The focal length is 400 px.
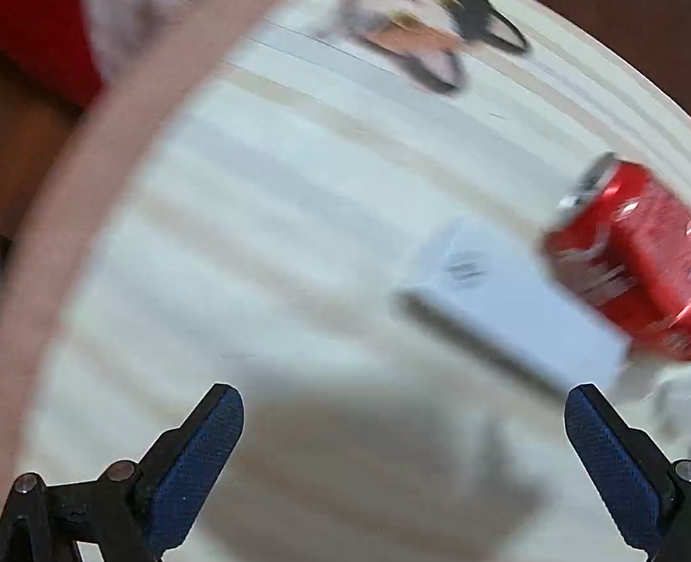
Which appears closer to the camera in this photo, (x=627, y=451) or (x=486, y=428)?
(x=627, y=451)

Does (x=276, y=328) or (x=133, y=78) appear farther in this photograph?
(x=133, y=78)

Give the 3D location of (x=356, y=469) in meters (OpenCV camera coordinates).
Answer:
(0.003, 0.084, 0.163)

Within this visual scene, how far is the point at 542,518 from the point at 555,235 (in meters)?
0.15

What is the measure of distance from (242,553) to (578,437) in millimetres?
160

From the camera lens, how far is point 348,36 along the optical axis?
0.636 feet

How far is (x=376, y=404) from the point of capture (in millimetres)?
167

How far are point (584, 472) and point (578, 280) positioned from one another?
105mm

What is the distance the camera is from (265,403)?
0.17 m

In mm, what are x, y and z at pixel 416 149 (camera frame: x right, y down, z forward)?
(34, -65, 185)

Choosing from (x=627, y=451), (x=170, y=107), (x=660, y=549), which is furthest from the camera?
(x=170, y=107)

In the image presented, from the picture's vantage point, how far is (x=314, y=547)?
0.16 meters

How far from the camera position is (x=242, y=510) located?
0.517ft

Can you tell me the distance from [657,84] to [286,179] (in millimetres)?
1138

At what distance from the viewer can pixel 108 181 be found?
17.7 cm

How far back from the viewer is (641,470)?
58 millimetres

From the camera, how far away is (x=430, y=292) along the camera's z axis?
168 millimetres
